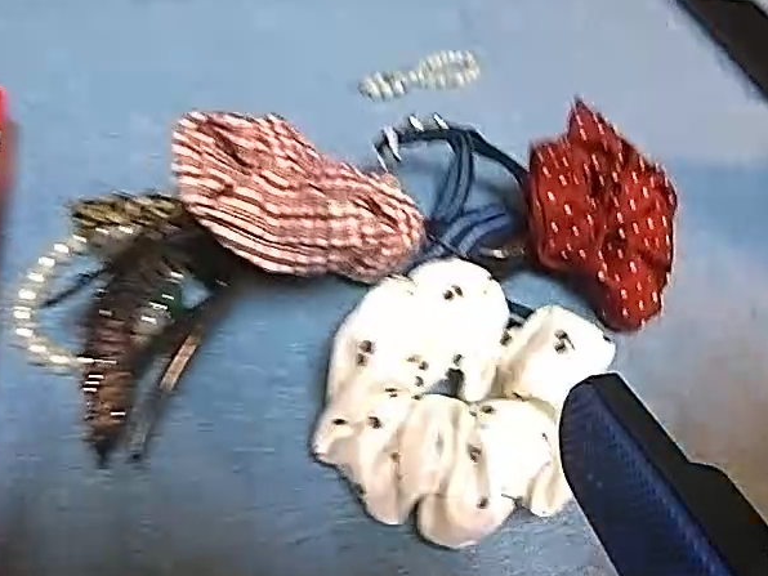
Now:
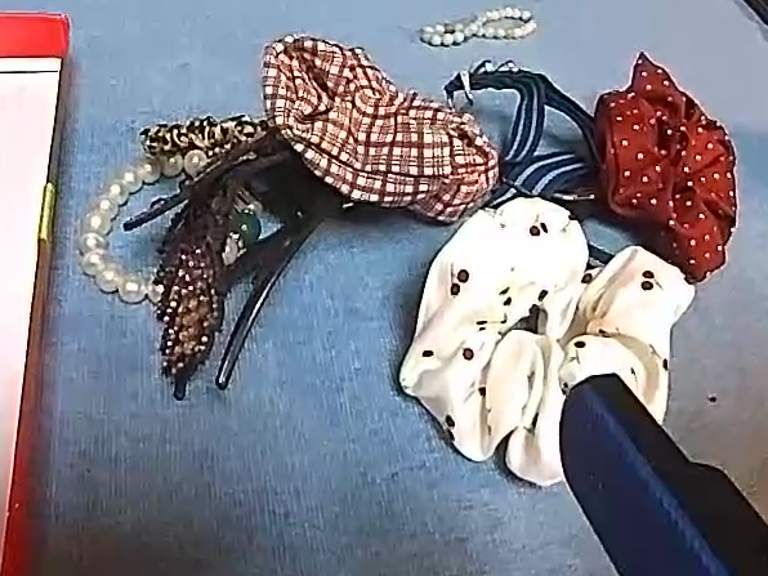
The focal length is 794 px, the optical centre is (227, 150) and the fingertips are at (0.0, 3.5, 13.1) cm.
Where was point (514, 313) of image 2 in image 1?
[431, 377]
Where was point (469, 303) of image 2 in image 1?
[378, 372]
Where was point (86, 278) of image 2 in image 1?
[17, 351]
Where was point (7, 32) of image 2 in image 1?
out of view
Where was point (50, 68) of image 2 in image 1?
out of view
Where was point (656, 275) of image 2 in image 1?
[571, 336]
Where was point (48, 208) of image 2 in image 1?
out of view
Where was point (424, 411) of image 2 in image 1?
[340, 477]
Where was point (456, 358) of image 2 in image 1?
[366, 427]
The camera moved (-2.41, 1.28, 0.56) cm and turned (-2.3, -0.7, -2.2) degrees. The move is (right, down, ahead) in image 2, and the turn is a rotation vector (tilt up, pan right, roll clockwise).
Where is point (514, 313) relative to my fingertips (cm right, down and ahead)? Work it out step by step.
Same point in image 1: (431, 377)
Lens distortion: too large to triangulate
Depth ≈ 20.4 cm
Right of the camera ≈ 7.9 cm
Down from the camera ≈ 4.5 cm
From the fingertips = (right, down, depth) - fingertips = (7.9, 4.5, 20.4) - (0.0, 3.5, 13.1) = (7.9, 1.0, 7.3) cm
Would closing now pinch that exact spot? no
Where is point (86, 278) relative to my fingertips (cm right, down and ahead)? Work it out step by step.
Same point in image 1: (17, 351)
Lens distortion: too large to triangulate
Depth ≈ 25.6 cm
Right of the camera = (x - centre x) × depth / focal length = (86 - 227) × 25.6 / 794 = -4.5 cm
Down from the camera = (y - centre y) × depth / focal length = (278 - 150) × 25.6 / 794 = 4.1 cm
From the fingertips = (right, down, depth) - fingertips = (-4.5, 4.1, 25.6) - (0.0, 3.5, 13.1) = (-4.5, 0.6, 12.5) cm
Would closing now pinch that exact spot? no
